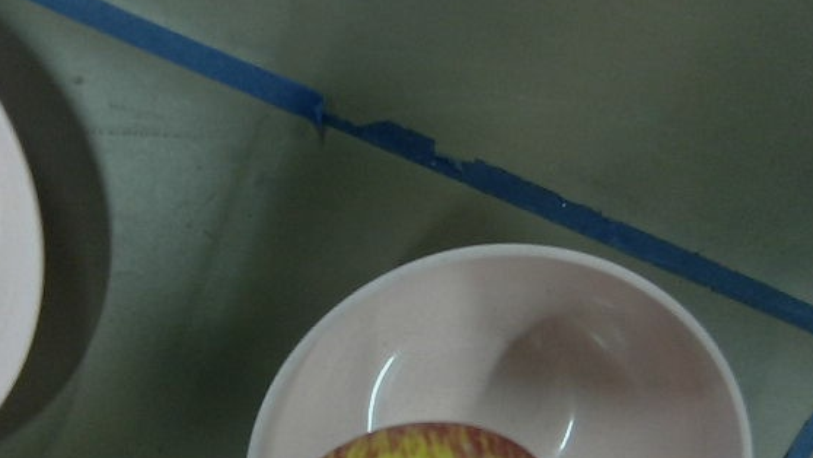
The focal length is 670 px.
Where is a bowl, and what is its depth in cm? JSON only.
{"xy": [551, 347], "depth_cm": 25.8}
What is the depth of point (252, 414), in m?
0.266
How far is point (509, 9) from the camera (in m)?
0.233
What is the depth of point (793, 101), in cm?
24.1
